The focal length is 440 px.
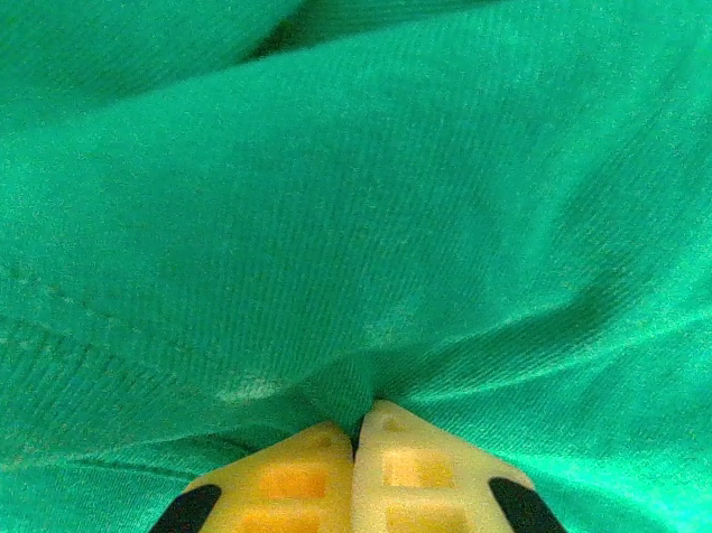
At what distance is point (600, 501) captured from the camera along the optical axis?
0.110 metres

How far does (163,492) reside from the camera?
93 millimetres

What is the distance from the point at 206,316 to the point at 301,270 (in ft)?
0.056

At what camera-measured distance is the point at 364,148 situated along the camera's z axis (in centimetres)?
6.6

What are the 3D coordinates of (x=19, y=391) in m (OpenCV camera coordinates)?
(-0.052, 0.019, 0.066)

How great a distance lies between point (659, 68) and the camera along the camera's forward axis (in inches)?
2.92

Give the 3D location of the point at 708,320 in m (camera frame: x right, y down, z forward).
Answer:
(0.076, 0.012, 0.095)

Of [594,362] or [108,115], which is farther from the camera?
[594,362]

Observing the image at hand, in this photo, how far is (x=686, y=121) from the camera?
0.078m

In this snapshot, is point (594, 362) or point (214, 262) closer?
point (214, 262)

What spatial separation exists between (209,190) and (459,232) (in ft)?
0.135

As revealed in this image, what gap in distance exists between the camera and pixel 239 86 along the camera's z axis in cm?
6.4

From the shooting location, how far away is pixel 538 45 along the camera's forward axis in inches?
2.64

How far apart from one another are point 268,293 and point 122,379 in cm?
2.7

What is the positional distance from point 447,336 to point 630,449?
0.182 feet

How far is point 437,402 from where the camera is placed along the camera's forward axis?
9.4cm

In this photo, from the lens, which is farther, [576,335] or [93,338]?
[576,335]

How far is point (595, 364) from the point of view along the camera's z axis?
0.317ft

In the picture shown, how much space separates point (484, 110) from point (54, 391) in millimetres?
80

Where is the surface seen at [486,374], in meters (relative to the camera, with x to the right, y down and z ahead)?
(0.026, 0.022, 0.089)

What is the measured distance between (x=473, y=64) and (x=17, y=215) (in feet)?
0.229
